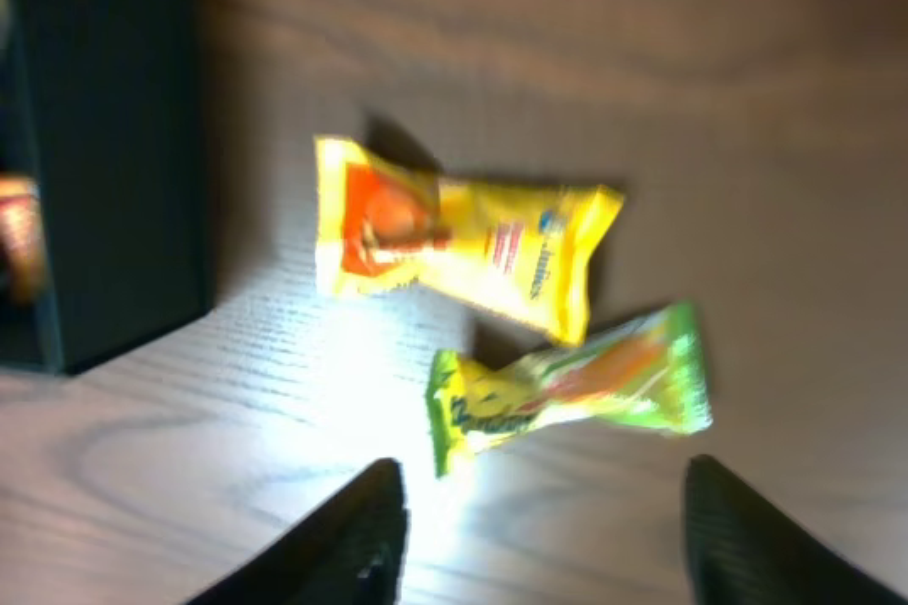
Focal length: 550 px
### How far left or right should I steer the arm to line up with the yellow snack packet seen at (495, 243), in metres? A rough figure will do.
0.02 metres left

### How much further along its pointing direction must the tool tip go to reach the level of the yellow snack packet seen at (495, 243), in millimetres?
137 millimetres

